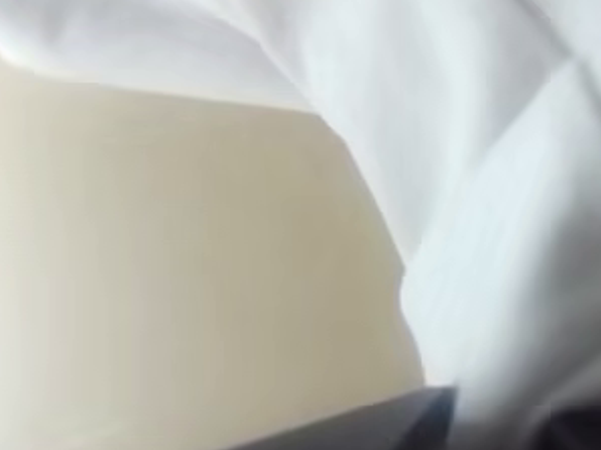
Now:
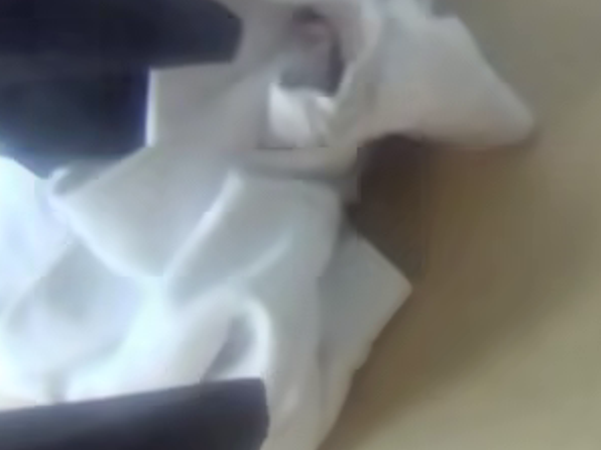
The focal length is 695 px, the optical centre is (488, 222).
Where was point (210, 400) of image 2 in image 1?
on the gripper
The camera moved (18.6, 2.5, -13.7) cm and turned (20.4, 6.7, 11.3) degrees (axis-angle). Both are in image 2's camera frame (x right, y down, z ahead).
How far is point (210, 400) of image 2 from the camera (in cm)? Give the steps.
Same point in image 1: it moves with the camera, so can't triangulate
Estimated depth ≈ 9.2 cm
